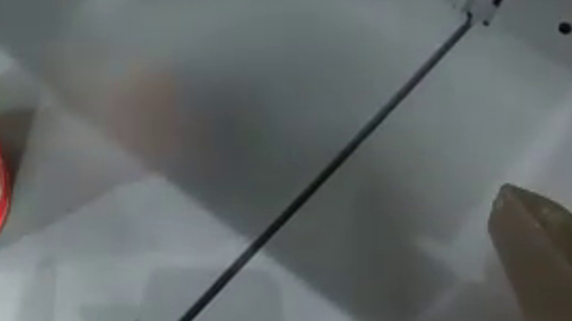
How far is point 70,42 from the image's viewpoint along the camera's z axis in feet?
0.989

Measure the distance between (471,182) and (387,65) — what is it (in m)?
0.066

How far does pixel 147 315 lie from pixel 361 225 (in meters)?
0.093

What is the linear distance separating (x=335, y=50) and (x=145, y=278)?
0.481 ft

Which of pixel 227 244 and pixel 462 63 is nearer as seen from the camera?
pixel 227 244

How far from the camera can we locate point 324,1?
349 mm

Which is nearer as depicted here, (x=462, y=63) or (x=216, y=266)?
(x=216, y=266)

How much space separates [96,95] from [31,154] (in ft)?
0.130

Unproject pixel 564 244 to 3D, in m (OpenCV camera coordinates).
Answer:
(0.040, 0.013, 0.111)

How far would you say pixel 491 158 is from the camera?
318mm

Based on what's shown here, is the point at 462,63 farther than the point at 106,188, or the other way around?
the point at 462,63

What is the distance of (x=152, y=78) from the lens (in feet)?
0.988

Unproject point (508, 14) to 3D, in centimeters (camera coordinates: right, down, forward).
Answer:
(9.8, -6.6, 34.5)

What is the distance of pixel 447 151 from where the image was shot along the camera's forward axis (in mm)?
315

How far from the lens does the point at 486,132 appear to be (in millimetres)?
326

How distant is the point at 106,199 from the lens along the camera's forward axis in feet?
0.856

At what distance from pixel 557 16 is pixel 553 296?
0.250 m

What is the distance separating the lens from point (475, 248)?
0.288 m

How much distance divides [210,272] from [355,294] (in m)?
0.054

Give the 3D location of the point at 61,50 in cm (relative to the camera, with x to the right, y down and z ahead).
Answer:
(-9.8, -4.8, 29.8)

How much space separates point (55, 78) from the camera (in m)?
0.288
